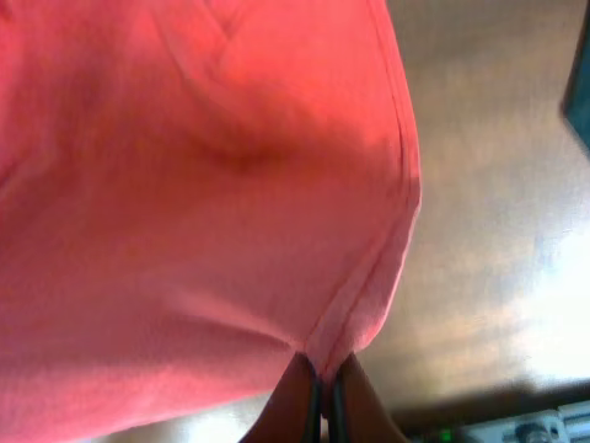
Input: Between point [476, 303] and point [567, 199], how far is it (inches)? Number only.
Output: 4.7
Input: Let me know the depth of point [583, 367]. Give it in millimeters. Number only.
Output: 337
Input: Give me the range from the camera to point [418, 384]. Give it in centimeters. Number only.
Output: 38.4
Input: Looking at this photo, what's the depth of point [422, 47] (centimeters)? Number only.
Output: 35.0
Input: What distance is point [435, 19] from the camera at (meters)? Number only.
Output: 0.344
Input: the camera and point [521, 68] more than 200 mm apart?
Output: yes
